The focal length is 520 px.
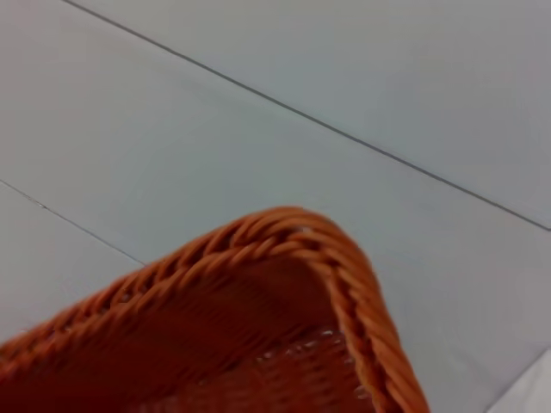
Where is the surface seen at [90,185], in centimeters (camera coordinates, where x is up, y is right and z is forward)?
(3.3, -28.4, 78.3)

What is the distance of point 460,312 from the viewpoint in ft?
2.02

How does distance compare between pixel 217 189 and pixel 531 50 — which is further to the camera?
pixel 217 189

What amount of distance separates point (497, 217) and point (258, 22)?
12.70 inches

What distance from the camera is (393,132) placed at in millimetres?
546

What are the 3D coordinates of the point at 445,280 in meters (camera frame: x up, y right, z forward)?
(-0.083, 0.189, 0.603)

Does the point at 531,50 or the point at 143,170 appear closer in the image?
the point at 531,50

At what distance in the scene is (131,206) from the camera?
0.77 m

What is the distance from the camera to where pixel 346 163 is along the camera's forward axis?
0.59 meters

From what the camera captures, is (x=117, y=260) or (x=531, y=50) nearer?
(x=531, y=50)

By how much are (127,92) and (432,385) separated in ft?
1.79

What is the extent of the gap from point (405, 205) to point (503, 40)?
19.4 cm

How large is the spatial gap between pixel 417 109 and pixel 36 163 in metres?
0.59

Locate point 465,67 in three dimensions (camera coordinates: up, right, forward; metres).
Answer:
(0.130, 0.171, 0.488)

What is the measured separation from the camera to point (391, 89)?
0.53m

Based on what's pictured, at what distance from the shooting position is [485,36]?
0.47 m

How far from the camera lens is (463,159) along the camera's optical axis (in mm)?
528

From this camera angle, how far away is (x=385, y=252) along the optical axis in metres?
0.62

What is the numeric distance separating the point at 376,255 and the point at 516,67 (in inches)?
10.18

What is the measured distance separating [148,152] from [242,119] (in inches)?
6.34

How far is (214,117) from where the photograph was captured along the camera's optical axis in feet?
2.08
